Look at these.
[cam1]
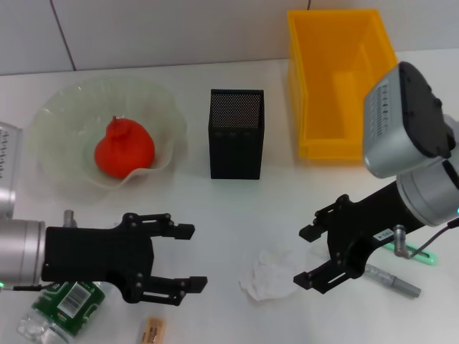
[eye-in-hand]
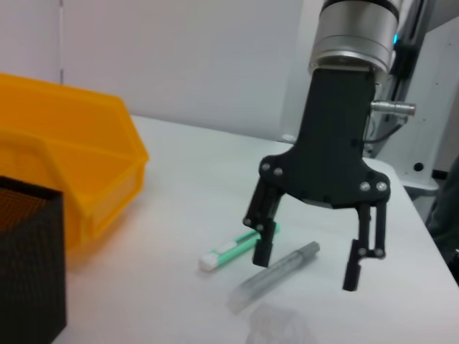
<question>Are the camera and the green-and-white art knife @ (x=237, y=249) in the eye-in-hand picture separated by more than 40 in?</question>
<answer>no</answer>
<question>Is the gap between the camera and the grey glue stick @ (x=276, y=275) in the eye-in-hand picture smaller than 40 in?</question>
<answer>yes</answer>
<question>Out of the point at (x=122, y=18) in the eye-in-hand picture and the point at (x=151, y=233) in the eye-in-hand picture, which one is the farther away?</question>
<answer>point at (x=122, y=18) in the eye-in-hand picture</answer>
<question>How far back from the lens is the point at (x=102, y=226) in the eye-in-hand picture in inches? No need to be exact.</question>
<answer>15</answer>
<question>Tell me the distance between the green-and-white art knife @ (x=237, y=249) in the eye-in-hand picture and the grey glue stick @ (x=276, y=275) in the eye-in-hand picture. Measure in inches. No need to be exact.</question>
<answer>2</answer>
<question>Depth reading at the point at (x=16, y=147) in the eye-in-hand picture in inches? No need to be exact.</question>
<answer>13</answer>
